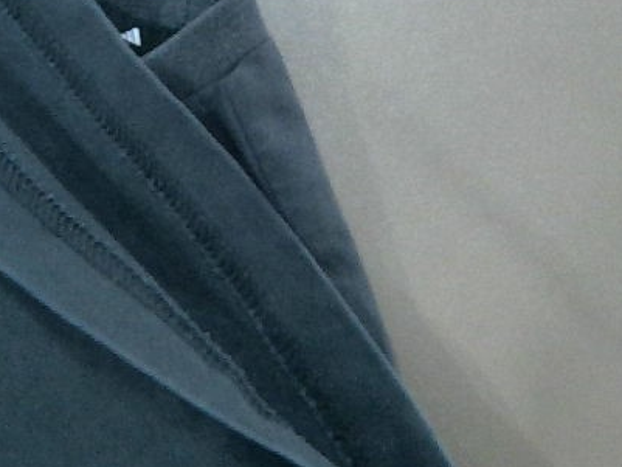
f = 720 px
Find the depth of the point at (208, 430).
The photo places the point at (208, 430) at a depth of 0.177 metres.

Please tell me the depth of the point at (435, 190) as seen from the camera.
In this image, the depth of the point at (435, 190) is roughly 0.185 metres.

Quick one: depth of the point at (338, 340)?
The camera sees the point at (338, 340) at a depth of 0.172 metres.

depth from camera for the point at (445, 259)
The photo places the point at (445, 259) at a depth of 0.184 metres.

